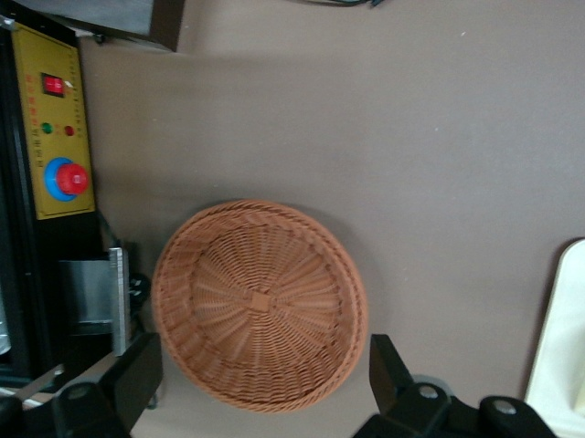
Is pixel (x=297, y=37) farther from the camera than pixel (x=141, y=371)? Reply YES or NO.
YES.
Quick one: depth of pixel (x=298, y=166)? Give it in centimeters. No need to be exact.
48 centimeters.
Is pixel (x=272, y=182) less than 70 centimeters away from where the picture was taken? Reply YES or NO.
YES.
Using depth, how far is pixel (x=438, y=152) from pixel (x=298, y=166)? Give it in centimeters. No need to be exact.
18 centimeters.
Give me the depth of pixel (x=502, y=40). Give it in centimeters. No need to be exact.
41 centimeters.
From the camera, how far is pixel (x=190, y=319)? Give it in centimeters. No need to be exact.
52 centimeters.
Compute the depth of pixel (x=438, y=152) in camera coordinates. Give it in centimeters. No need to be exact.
44 centimeters.
